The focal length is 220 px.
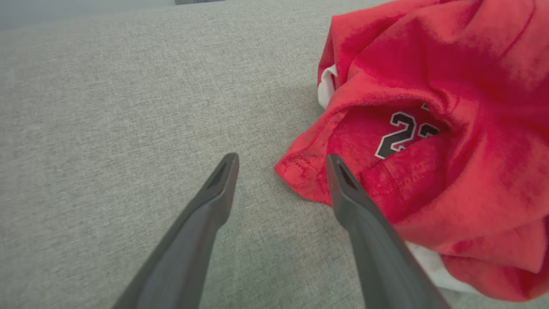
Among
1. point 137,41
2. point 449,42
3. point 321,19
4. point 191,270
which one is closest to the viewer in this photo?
point 191,270

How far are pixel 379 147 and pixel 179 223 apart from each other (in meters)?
0.107

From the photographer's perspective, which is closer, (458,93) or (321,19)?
(458,93)

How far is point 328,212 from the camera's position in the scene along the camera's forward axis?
0.445ft

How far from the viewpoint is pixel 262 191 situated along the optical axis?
5.29 inches

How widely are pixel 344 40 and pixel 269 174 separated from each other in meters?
0.087

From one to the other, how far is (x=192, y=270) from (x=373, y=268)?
51 mm

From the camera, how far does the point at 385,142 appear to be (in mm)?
122

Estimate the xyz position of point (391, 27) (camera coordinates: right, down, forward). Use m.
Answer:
(0.053, -0.057, 0.096)

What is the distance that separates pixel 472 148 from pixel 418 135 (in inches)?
1.19

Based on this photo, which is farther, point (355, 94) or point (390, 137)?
point (390, 137)

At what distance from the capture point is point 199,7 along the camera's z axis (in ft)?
0.731

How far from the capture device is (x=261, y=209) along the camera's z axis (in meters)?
0.130

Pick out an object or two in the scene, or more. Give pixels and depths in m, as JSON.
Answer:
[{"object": "garment", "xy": [437, 107], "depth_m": 0.091}]

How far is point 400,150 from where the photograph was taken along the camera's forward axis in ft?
0.386

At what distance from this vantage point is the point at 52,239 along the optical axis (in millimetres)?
106

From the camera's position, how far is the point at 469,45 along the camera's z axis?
79 mm

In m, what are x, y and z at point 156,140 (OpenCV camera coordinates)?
(-0.075, -0.009, 0.139)
